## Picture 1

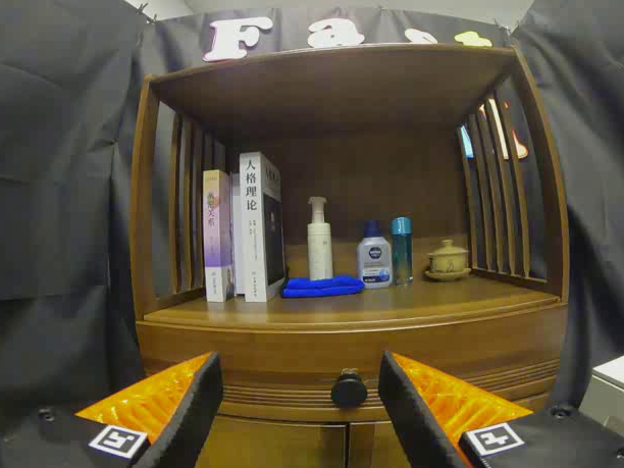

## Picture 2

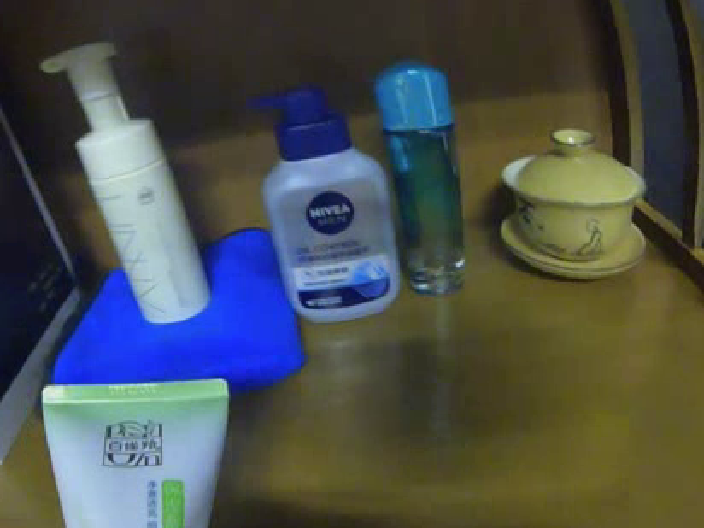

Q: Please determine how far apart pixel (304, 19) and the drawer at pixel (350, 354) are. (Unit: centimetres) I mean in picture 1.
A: approx. 144.8cm
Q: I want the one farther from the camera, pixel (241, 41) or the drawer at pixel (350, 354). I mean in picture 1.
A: pixel (241, 41)
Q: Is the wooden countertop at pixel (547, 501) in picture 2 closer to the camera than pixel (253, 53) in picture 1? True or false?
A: true
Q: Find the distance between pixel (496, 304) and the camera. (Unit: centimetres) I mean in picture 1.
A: approx. 36.5cm
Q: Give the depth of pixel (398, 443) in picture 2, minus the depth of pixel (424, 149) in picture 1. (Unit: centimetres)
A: -47.1cm
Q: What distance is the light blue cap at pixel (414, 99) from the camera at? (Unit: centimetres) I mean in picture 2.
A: approx. 26.2cm
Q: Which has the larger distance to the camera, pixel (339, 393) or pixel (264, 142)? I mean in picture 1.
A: pixel (264, 142)
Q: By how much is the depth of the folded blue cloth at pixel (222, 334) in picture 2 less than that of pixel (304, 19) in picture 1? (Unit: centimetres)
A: 87.9cm
